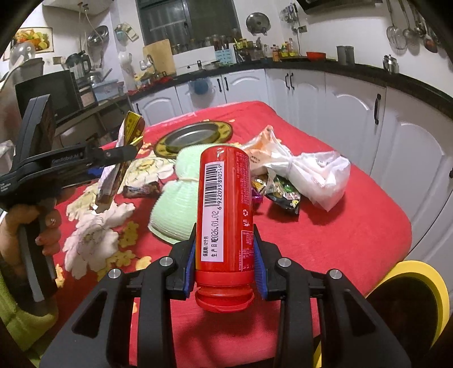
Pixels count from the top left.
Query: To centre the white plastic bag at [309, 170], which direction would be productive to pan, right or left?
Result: right
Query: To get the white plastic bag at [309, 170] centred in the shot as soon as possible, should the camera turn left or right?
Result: right
